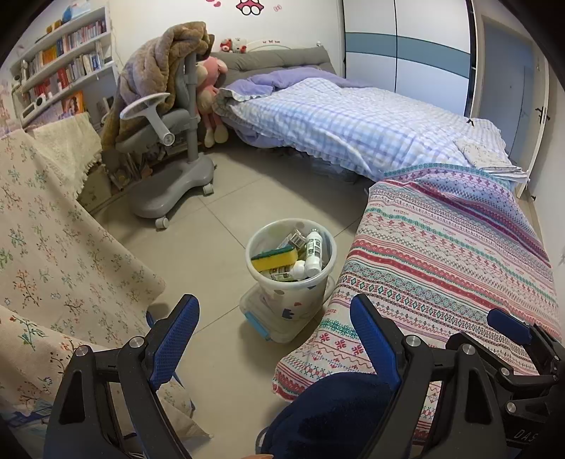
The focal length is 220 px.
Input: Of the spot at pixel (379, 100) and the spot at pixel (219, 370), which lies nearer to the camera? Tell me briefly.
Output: Closer: the spot at pixel (219, 370)
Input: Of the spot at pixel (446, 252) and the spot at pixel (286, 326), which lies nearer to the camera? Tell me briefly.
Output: Closer: the spot at pixel (446, 252)
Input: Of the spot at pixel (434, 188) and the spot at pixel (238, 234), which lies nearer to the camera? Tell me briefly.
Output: Closer: the spot at pixel (434, 188)
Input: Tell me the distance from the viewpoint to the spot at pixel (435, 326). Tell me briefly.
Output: Estimated at 0.272 metres.
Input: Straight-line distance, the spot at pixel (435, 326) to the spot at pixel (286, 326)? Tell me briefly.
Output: About 0.343 metres apart.
